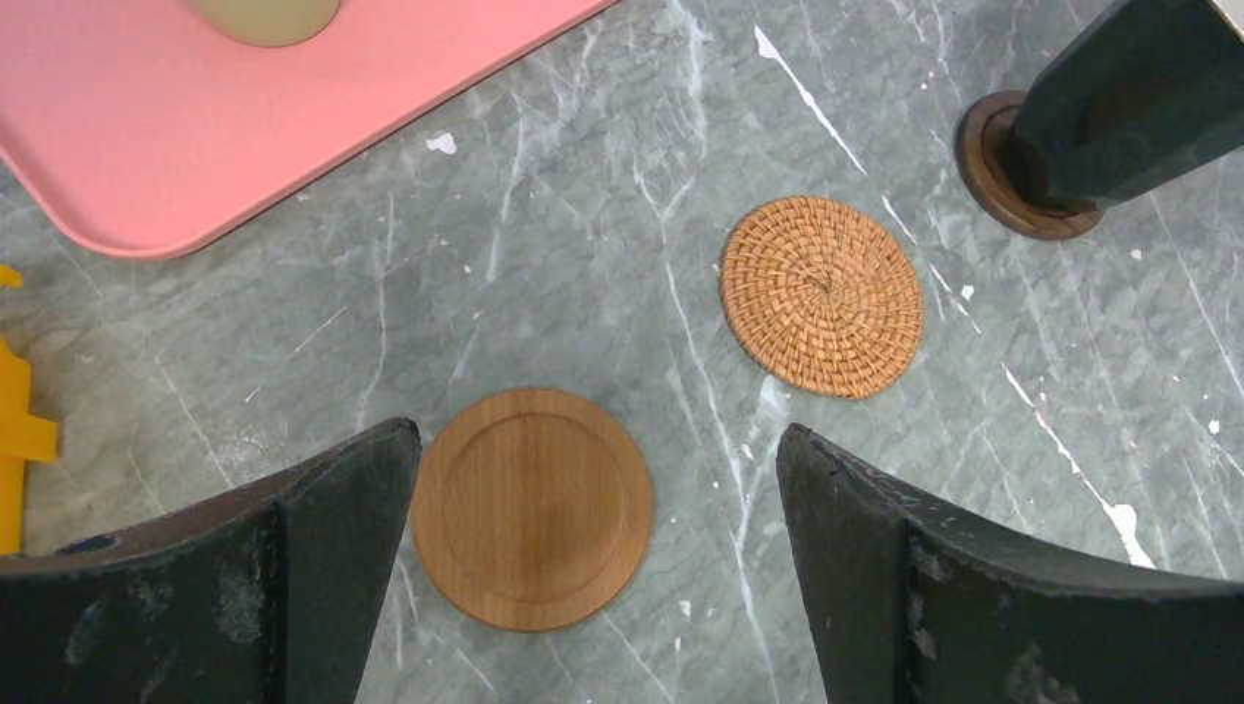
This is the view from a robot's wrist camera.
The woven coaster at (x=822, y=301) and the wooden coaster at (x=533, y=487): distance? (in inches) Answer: Close to 6.0 inches.
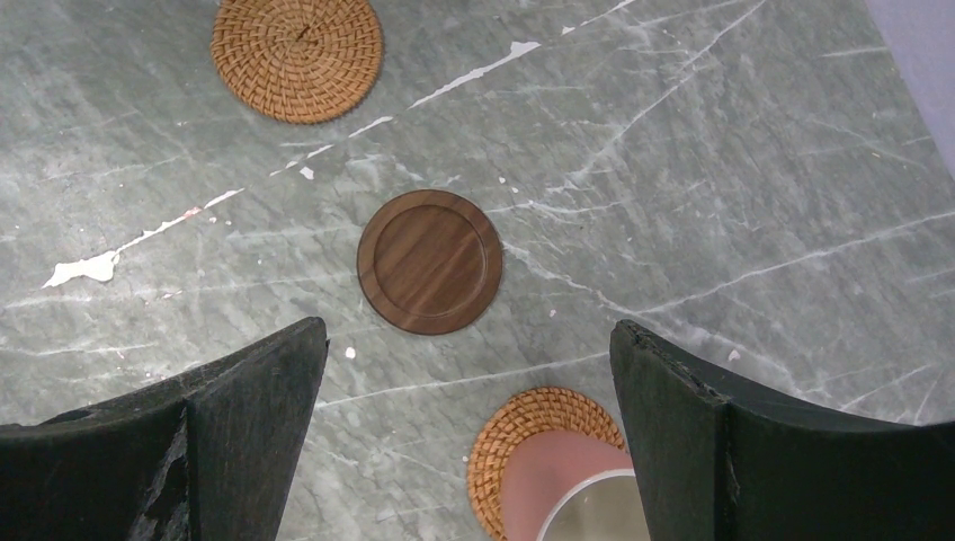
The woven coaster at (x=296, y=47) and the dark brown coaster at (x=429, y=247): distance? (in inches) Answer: Close to 5.7 inches.
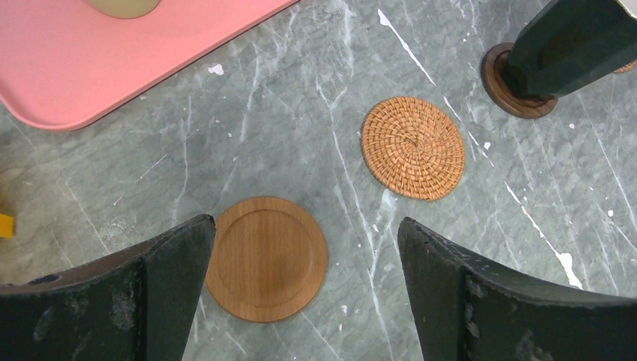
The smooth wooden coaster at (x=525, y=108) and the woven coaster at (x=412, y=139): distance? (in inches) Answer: Close to 5.3 inches.
